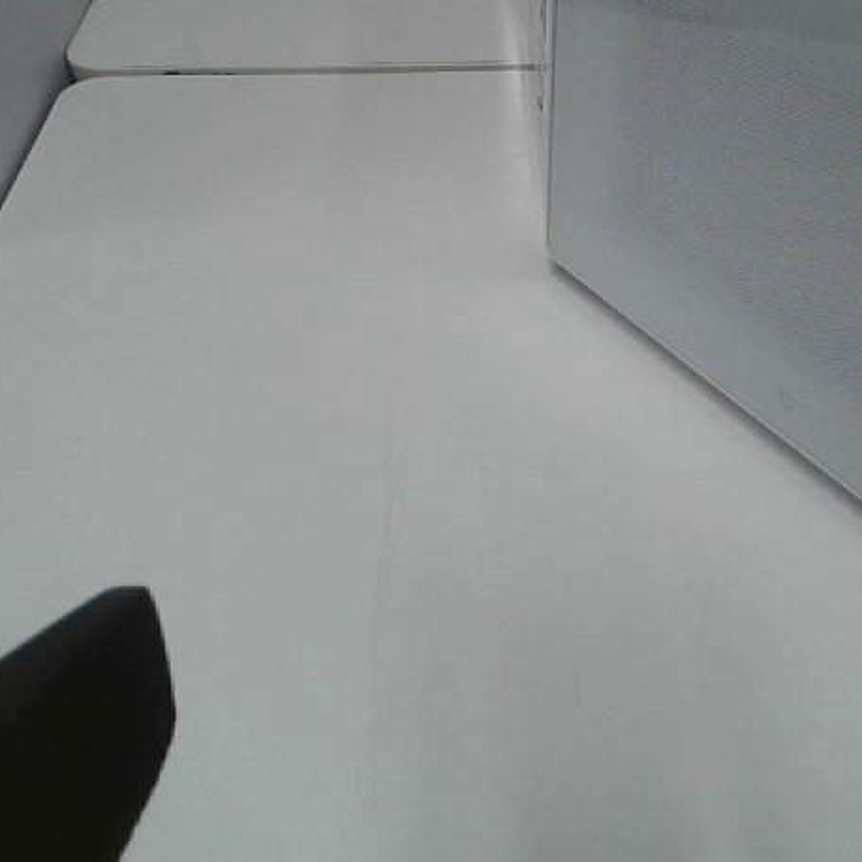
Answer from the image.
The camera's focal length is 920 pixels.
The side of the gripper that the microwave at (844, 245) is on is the right.
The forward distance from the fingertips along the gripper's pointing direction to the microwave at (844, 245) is 10.2 in.
